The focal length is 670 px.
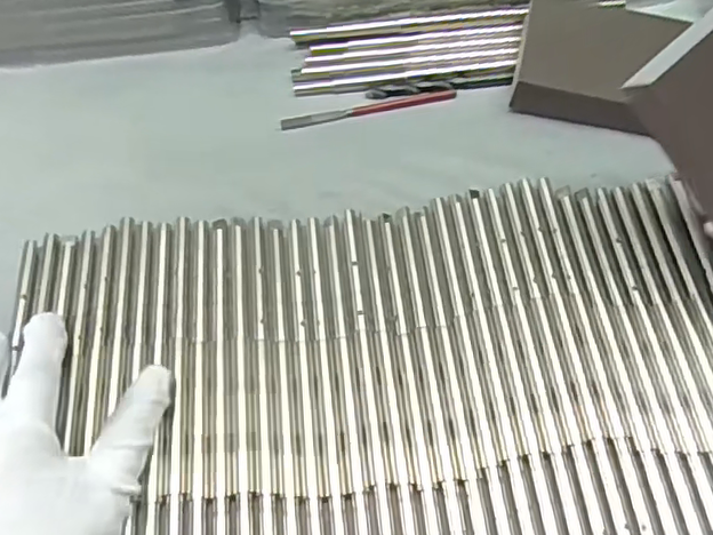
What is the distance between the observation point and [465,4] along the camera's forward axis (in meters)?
0.431

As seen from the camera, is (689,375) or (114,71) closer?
(689,375)

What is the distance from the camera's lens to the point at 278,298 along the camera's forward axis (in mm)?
341

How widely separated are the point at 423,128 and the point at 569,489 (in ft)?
0.698

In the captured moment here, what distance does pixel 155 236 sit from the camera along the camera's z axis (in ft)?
1.183

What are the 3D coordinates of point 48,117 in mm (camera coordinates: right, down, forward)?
(-189, -92, 413)

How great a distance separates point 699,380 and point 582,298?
64mm

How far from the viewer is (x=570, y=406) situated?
1.020ft

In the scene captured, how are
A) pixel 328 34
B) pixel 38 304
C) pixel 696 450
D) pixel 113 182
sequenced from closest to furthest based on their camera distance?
pixel 696 450, pixel 38 304, pixel 113 182, pixel 328 34

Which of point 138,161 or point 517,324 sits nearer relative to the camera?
point 517,324

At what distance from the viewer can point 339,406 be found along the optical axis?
1.024ft

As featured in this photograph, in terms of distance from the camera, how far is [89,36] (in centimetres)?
42.7

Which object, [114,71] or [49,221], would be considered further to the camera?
[114,71]

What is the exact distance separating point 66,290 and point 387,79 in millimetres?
222

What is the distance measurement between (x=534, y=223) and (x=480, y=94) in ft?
0.314

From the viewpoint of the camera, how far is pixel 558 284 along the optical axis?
0.342 meters

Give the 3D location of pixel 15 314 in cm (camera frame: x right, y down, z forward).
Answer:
(-17.0, 2.4, 33.6)

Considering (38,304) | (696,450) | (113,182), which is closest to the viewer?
(696,450)

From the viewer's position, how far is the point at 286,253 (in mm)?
355

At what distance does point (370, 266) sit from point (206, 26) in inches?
7.84

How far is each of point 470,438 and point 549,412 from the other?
0.128 feet

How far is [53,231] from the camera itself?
0.362m

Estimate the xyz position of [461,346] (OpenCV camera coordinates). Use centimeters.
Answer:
(5.1, 3.8, 32.6)
